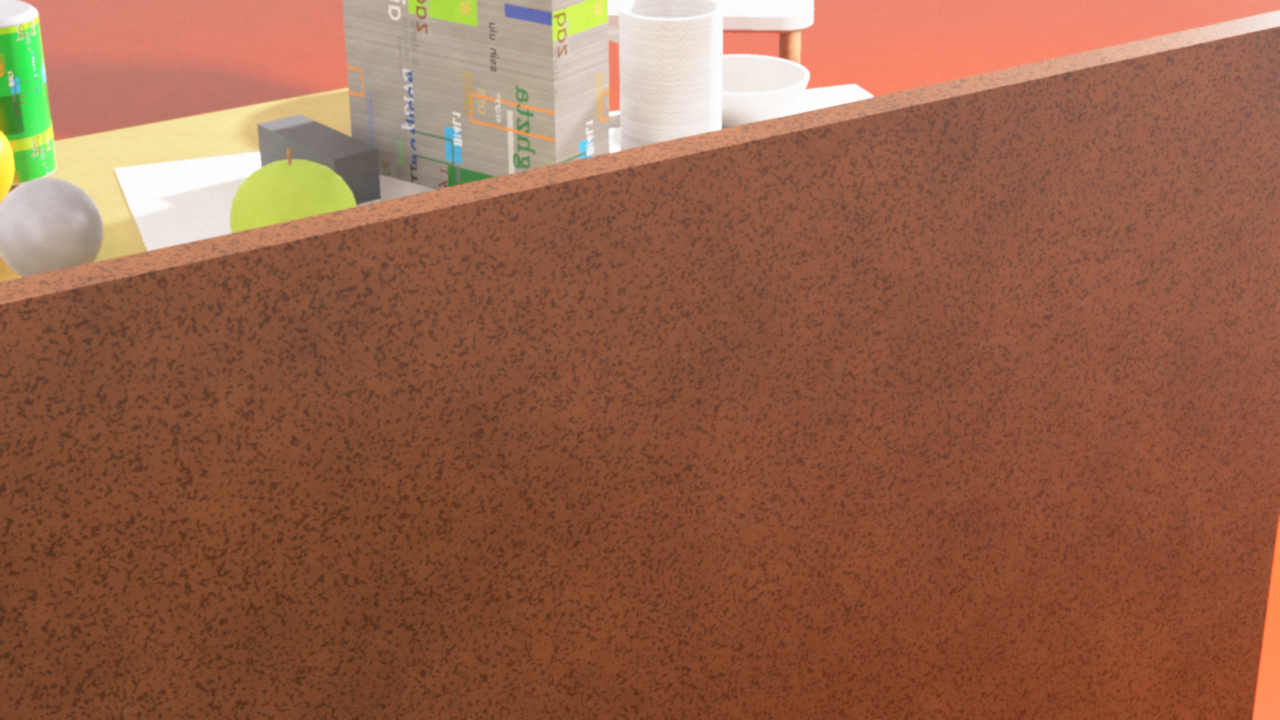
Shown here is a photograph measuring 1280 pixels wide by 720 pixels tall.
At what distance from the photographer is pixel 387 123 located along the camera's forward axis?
4.943 ft

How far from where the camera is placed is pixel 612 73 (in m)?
4.136

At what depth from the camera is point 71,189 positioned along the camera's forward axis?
1.323 m

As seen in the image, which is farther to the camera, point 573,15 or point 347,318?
point 573,15

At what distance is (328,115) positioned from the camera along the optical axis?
1661mm

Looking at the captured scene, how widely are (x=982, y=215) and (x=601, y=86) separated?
1.726ft

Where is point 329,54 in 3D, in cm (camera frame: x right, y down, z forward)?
(-62.3, -61.3, 427.0)

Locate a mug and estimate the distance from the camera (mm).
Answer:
[668, 69], 1498 mm

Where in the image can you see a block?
[323, 150]

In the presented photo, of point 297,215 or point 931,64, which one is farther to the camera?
point 931,64

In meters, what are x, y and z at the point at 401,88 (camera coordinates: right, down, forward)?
(-0.167, -0.190, 1.487)

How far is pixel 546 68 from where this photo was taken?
1401 mm

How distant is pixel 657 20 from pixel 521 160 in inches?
5.68

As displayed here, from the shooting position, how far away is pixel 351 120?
152.7cm

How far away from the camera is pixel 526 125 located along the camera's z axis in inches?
56.22

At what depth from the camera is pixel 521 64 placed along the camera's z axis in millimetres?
1412

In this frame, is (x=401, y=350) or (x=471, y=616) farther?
(x=471, y=616)

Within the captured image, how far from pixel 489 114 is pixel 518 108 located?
0.089ft

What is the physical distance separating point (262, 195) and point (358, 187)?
0.169 metres
